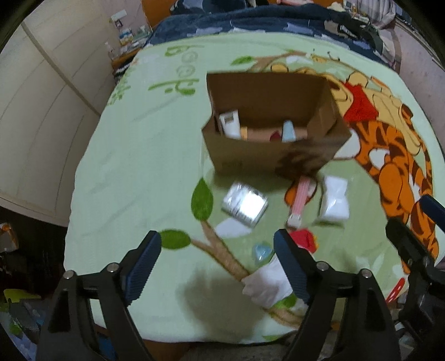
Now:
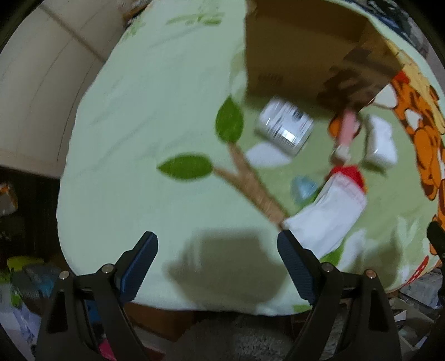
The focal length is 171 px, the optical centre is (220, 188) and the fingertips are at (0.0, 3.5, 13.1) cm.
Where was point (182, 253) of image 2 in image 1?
[173, 300]
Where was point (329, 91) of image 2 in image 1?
[284, 165]
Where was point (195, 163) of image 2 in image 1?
[177, 237]
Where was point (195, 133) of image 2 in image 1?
[176, 212]
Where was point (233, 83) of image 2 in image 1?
[204, 165]
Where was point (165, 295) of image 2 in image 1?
[162, 331]
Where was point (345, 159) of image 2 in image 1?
[295, 226]
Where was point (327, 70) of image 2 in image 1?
[278, 153]
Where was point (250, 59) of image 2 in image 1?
[213, 153]
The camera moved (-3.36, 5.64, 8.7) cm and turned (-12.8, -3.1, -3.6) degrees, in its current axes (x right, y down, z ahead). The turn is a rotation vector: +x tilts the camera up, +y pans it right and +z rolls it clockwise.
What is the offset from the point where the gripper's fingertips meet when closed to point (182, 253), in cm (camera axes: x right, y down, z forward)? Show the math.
Match in image 1: (173, 300)
Lens distortion: too large to triangulate
Depth by eye ≈ 25.6 cm
Right of the camera ≈ -6.2 cm
Down from the camera ≈ 10.5 cm
From the fingertips = (right, down, depth) − fingertips = (-6.2, 10.5, 25.6) − (0.0, 3.5, 13.1) = (-6.2, 7.0, 12.5) cm
Between the fingers? no
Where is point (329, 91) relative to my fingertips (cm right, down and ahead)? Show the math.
Match in image 1: (284, 165)
Lens distortion: too large to triangulate
Depth by eye ≈ 19.7 cm
Right of the camera ≈ 17.1 cm
Down from the camera ≈ -15.2 cm
From the fingertips = (right, down, depth) − fingertips = (17.1, -15.2, 19.7) − (0.0, 3.5, 13.1) = (17.1, -18.7, 6.6) cm
Between the fingers? no
